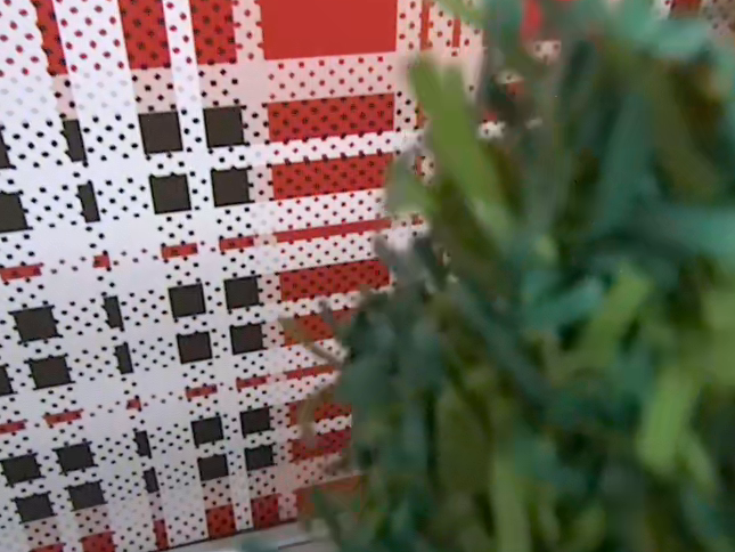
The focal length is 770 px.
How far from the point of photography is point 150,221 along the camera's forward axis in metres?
0.420

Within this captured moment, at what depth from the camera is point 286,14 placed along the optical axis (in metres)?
0.371

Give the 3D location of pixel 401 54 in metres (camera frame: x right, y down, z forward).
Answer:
(0.020, -0.109, 0.395)

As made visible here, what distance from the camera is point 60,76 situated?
1.201 ft

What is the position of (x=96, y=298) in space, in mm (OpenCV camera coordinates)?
(-147, 10, 440)

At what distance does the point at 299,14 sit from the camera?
0.372m

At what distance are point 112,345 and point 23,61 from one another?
0.165 metres

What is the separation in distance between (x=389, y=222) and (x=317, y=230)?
4.3 cm

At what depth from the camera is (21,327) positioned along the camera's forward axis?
1.444 ft

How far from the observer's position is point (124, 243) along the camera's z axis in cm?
42.5

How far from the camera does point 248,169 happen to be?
415 millimetres

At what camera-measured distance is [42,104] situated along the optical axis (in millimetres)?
372

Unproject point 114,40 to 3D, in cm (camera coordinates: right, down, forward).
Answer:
(-11.4, -10.2, 36.1)

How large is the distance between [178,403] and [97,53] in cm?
21.7

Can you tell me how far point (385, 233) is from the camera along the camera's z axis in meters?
0.460

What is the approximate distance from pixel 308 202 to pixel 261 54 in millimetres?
87

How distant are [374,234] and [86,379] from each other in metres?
0.187
